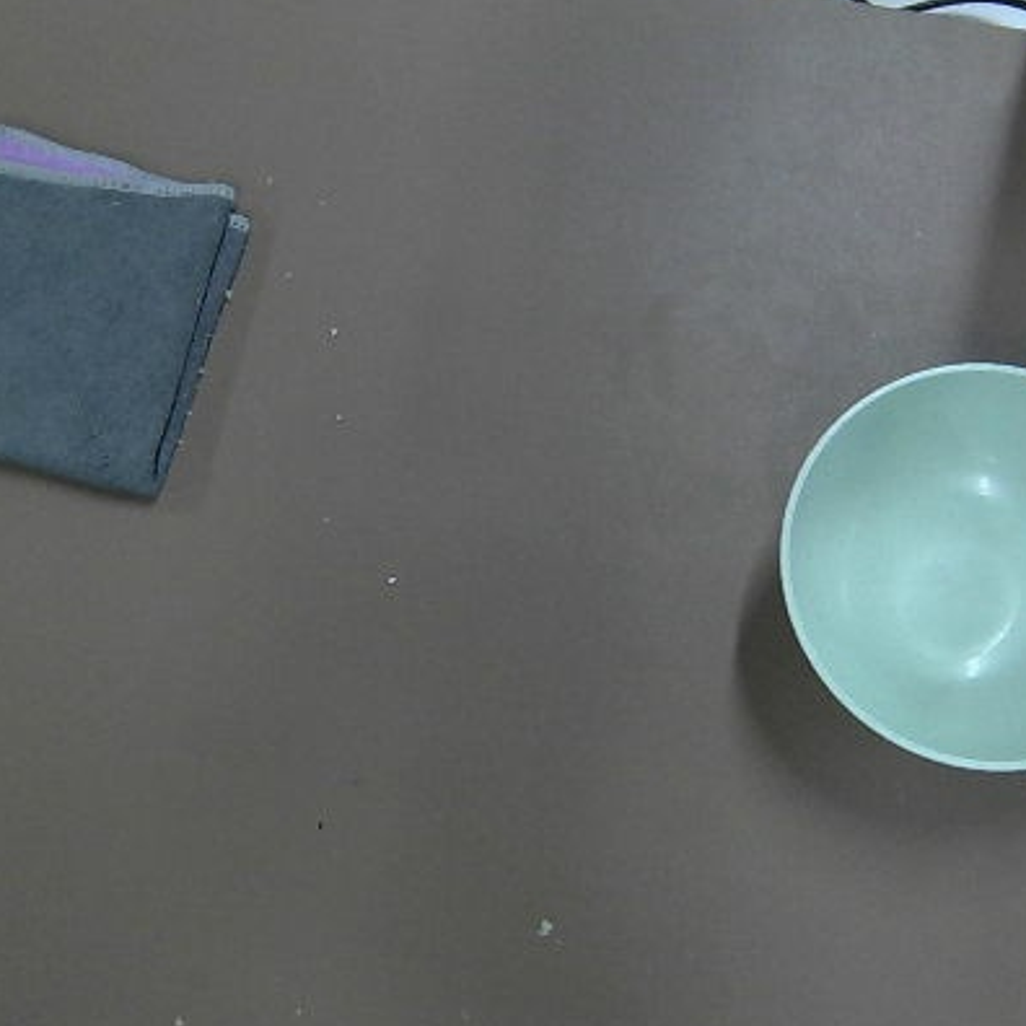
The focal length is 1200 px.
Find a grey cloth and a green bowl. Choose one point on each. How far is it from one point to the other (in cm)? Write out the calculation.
Grey cloth: pixel (45, 327), depth ≈ 46.1 cm
Green bowl: pixel (988, 553), depth ≈ 42.9 cm
Gap in the image plane ≈ 36.4 cm
Depth gap = 46.1 - 42.9 = 3.2 cm
Total distance = sqrt(gap in the image plane^2 + depth gap^2) = sqrt(36.4^2 + 3.2^2) = 36.5 cm
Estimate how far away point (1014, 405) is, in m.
0.406
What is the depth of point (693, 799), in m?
0.430
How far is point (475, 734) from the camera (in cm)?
43.6
